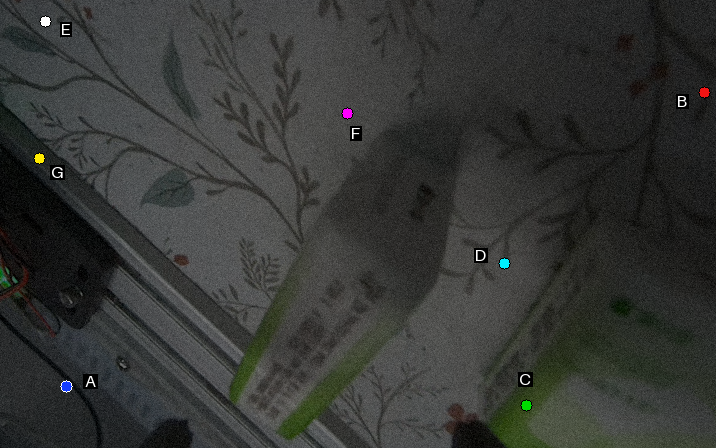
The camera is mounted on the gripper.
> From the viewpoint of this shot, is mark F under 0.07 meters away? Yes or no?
no
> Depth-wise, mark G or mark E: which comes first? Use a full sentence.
Between mark E and mark G, the nearer to the camera turns out to be mark E.
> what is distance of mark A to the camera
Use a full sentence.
The camera is separated from mark A by 0.28 meters.
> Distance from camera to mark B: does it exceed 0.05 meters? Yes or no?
yes
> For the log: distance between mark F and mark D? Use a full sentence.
Mark F and mark D are 0.06 meters apart.
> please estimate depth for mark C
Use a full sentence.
The range from the camera to mark C is 0.11 meters.
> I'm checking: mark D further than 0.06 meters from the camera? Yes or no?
yes
